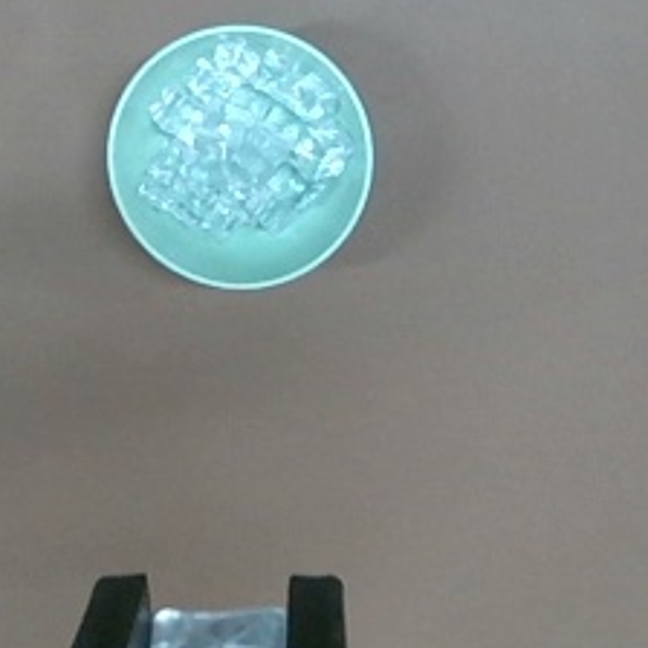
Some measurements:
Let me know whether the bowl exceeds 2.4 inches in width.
Yes.
